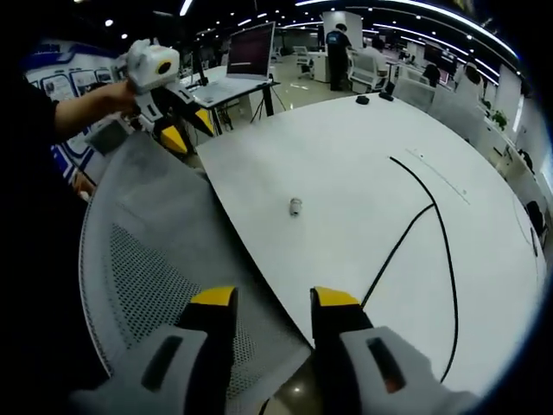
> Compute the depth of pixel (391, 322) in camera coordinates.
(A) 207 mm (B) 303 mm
A
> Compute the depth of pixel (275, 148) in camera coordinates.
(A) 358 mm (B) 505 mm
B
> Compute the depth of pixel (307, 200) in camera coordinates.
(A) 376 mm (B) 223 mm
A
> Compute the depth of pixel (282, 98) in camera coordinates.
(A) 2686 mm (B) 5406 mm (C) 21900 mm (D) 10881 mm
A
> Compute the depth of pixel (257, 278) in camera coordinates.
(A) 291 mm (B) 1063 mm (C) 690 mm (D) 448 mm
A
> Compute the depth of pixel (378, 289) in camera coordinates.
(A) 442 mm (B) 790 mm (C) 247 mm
C
